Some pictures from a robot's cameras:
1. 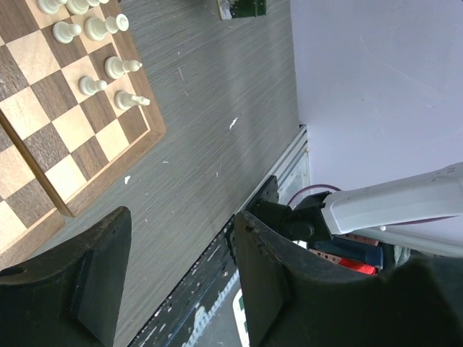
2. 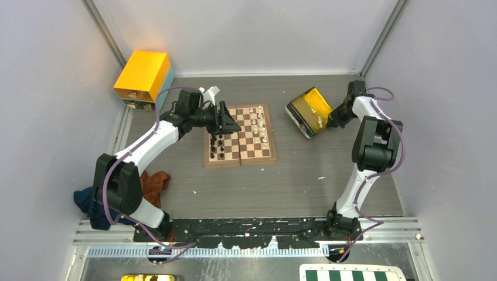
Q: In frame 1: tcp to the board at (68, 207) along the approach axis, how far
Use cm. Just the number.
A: 6.9
